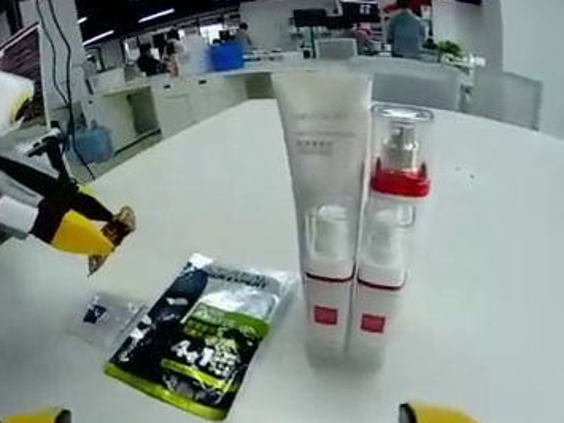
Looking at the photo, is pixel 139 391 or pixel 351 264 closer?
pixel 351 264

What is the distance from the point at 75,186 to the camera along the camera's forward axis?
0.263 m

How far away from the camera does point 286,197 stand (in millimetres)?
460

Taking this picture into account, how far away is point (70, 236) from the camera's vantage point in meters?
0.206

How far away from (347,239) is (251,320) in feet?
0.412

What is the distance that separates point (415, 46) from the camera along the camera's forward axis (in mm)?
3268

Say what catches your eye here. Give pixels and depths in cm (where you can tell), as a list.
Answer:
- small clear bottle (328,250)
- table (556,358)
- red collar (401,180): 18.9 cm
- green-and-black pouch (204,336): 24.7 cm
- tall white tube (323,207)
- dark square (99,314): 27.7 cm

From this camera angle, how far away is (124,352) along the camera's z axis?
235 millimetres

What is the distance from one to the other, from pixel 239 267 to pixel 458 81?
1.087 meters

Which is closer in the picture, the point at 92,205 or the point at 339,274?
the point at 339,274

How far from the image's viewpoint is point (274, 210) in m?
0.432

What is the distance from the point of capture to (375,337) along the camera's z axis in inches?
7.63

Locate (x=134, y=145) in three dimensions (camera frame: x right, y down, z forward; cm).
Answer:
(-165.8, -80.4, 352.5)

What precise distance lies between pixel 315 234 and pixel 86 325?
237mm

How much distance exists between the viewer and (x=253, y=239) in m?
0.375

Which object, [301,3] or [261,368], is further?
[301,3]

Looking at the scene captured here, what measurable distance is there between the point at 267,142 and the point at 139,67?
3.864 meters

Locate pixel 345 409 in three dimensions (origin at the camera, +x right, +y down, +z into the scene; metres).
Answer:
(0.046, 0.126, 0.188)
